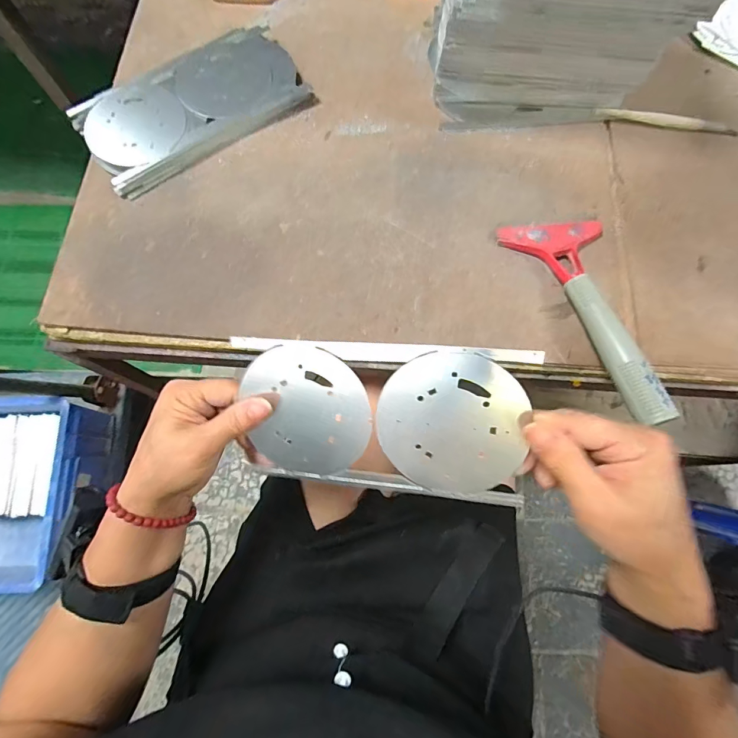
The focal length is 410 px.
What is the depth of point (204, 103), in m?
0.404
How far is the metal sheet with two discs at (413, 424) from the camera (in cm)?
26.6
